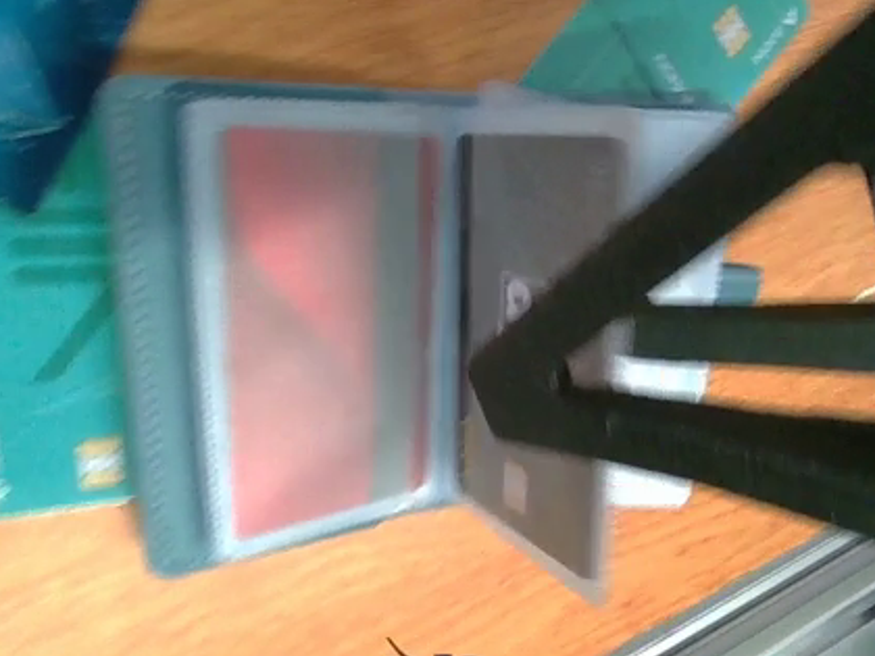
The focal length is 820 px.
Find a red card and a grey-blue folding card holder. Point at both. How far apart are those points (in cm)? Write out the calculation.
Red card: at (328, 330), depth ≈ 17.6 cm
Grey-blue folding card holder: at (151, 336), depth ≈ 16.6 cm
Gap in the image plane ≈ 3.5 cm
Depth gap = 17.6 - 16.6 = 1.0 cm
Total distance = sqrt(gap in the image plane^2 + depth gap^2) = sqrt(3.5^2 + 1.0^2) = 3.6 cm
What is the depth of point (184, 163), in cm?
15.4
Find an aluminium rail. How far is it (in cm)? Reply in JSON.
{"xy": [746, 652], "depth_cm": 30.2}
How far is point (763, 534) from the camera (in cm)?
28.4
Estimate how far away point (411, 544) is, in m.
0.220
